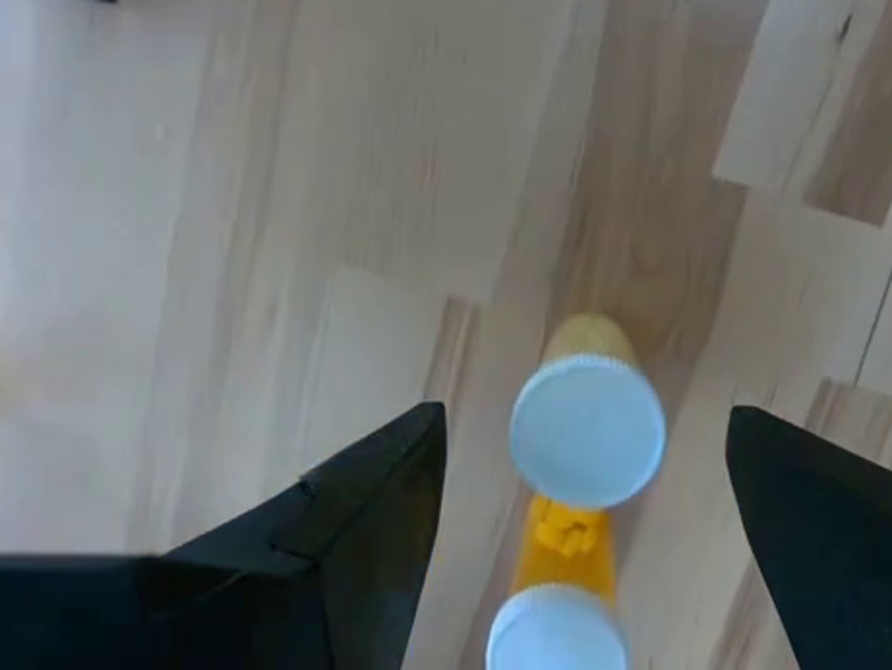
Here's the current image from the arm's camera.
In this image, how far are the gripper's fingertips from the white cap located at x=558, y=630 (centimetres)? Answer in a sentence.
That's about 3.5 centimeters.
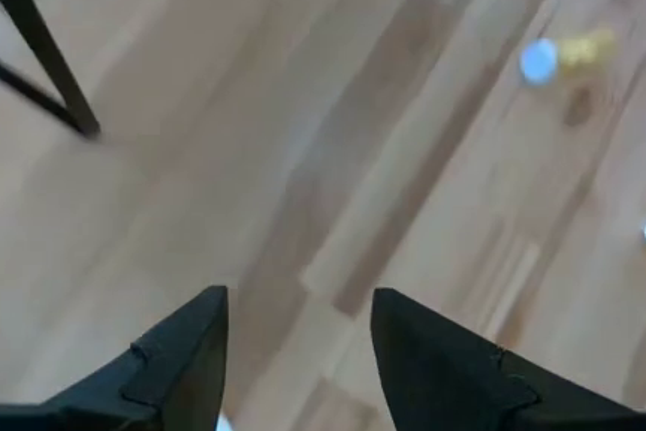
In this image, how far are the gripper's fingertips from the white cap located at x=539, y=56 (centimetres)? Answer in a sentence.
That's about 32.0 centimeters.
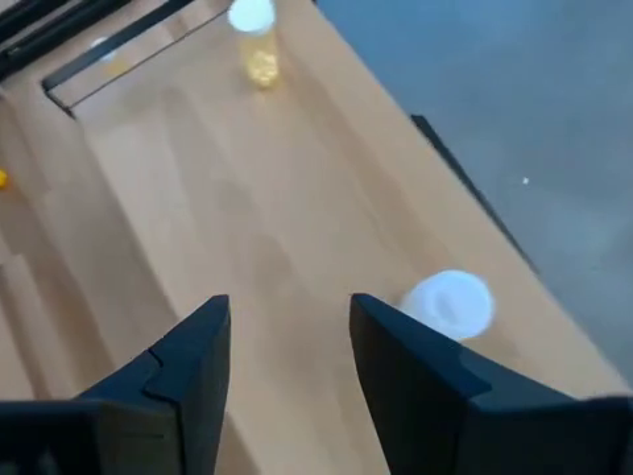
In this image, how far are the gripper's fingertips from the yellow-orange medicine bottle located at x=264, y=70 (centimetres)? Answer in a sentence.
That's about 22.9 centimeters.
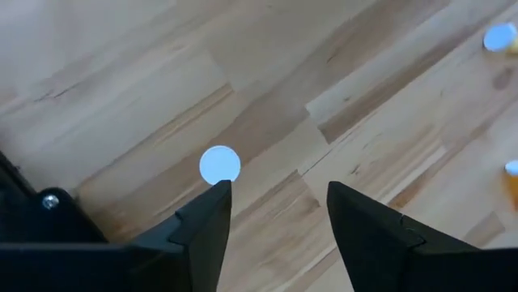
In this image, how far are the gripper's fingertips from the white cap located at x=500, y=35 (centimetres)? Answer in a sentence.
That's about 32.6 centimeters.
